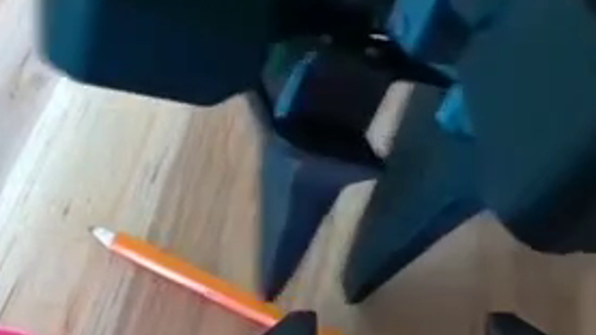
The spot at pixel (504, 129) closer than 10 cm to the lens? No.
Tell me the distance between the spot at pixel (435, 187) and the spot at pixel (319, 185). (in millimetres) 36 mm.
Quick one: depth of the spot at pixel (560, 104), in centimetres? 11.7 cm.
